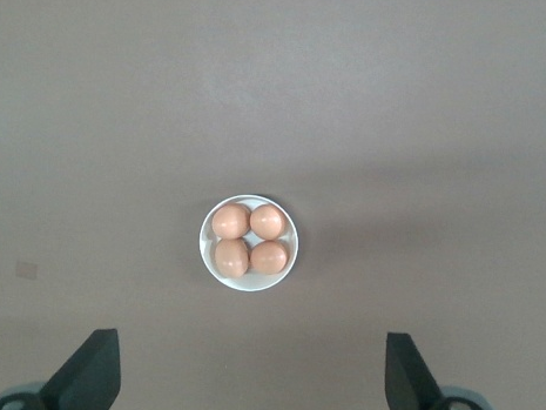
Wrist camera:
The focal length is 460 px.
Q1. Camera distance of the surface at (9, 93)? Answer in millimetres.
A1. roughly 589 millimetres

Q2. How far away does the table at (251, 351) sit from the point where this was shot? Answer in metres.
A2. roughly 0.627 metres

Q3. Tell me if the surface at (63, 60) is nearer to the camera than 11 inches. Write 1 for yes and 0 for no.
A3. 0

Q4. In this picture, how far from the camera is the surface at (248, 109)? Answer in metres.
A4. roughly 0.565 metres

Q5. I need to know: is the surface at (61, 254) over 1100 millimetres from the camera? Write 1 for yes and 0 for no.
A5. 0

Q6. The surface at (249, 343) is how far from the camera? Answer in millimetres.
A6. roughly 625 millimetres

